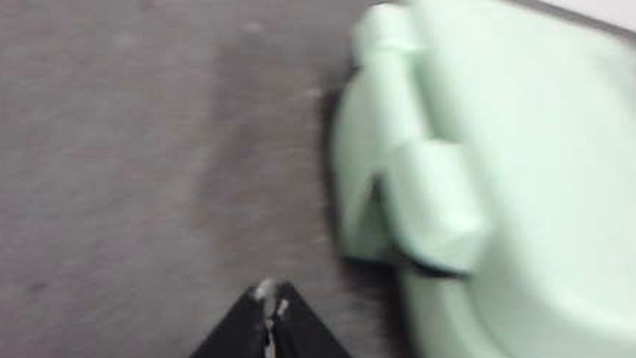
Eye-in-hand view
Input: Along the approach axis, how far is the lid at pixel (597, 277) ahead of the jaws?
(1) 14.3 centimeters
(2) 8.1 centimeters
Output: 2
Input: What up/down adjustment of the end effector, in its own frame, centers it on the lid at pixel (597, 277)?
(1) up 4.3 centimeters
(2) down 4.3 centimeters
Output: 2
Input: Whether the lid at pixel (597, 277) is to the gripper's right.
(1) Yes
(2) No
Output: 1
